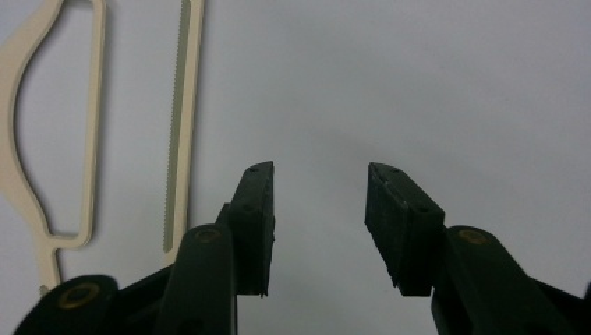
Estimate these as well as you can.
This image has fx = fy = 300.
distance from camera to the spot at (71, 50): 7 inches.
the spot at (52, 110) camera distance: 7 inches.
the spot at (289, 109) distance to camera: 7 inches.
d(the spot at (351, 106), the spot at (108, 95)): 6 inches.
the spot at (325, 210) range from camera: 7 inches.
